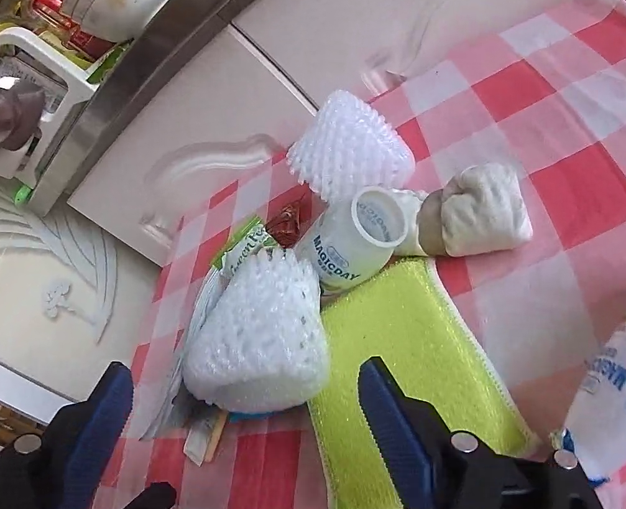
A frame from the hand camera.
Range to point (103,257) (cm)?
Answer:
Roughly 61.2 centimetres
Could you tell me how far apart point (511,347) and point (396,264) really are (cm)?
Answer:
Roughly 7.7 centimetres
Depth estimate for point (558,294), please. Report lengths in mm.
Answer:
Roughly 153 millimetres
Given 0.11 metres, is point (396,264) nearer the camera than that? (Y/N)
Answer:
N
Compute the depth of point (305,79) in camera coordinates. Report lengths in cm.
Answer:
Roughly 34.9 centimetres
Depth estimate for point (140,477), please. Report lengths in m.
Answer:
Roughly 0.265 metres
